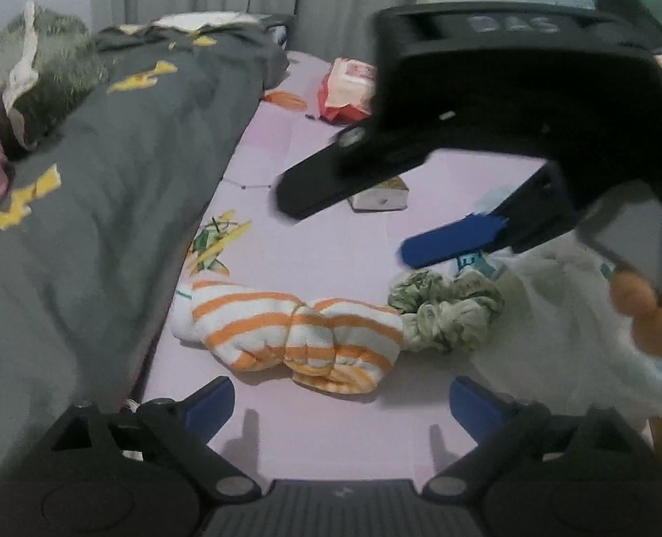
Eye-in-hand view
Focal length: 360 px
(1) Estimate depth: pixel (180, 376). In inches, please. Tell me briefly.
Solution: The distance between the lens and pixel (180, 376) is 7.7 inches.
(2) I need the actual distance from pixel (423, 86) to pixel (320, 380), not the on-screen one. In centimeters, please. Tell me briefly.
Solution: The estimated distance from pixel (320, 380) to pixel (423, 86) is 17.0 centimeters.
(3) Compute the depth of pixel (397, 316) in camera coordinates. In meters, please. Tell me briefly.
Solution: Pixel (397, 316) has a depth from the camera of 0.210 meters.
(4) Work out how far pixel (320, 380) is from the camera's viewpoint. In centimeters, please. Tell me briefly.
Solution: In this image, the depth of pixel (320, 380) is roughly 20.0 centimeters.
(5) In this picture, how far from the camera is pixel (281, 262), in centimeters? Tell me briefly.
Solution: Relative to the camera, pixel (281, 262) sits at a depth of 26.5 centimeters.
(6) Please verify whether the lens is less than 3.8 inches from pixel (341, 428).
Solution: no
